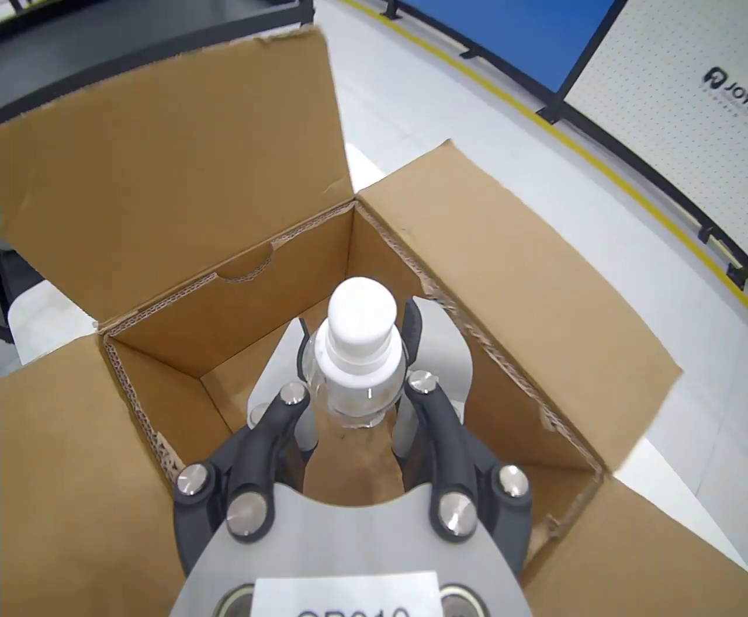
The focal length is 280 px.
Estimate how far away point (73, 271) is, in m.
0.157
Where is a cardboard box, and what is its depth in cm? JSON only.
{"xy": [183, 196], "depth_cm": 17.5}
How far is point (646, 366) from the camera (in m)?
0.222
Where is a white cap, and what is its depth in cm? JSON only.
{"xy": [357, 343], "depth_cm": 7.6}
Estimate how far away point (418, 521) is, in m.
0.058
